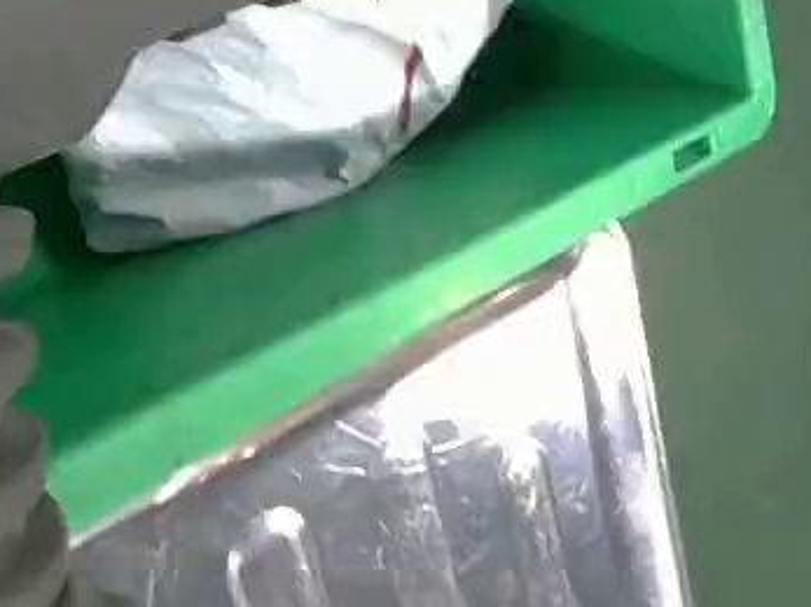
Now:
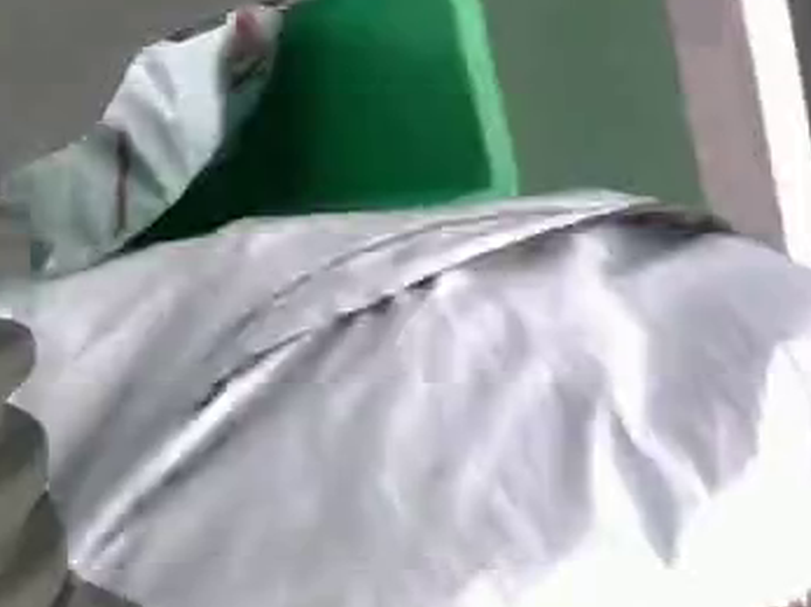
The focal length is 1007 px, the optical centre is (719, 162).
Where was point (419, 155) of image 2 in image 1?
[680, 42]
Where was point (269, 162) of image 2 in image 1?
[513, 40]
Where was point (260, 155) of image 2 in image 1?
[503, 32]
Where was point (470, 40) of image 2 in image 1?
out of view
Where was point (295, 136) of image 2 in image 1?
[541, 17]
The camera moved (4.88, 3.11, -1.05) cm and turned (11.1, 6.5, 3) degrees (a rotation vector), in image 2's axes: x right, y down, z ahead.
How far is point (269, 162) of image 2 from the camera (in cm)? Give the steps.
Same point in image 1: (513, 40)
Lens distortion: small
With the camera's turn undone = (513, 40) rotated by (-11.1, -6.5, -3) degrees = (390, 250)
Parallax in x = 390 - 269 = 121 px
Pixels from centre = 390 - 719 = -329 px
Depth = (focal length · move right - pixels from centre · move ahead) / parallax = (1007 · 4.88 - (-329) · (-1.05)) / 121 = (4914.16 - 345.45) / 121 = 4568.71 / 121 = 37.8 cm
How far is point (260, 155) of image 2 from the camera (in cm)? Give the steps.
Same point in image 1: (503, 32)
Lens distortion: small
With the camera's turn undone = (503, 32) rotated by (-11.1, -6.5, -3) degrees = (380, 242)
Parallax in x = 380 - 260 = 120 px
Pixels from centre = 380 - 719 = -339 px
Depth = (focal length · move right - pixels from centre · move ahead) / parallax = (1007 · 4.88 - (-339) · (-1.05)) / 120 = (4914.16 - 355.95) / 120 = 4558.21 / 120 = 38.0 cm
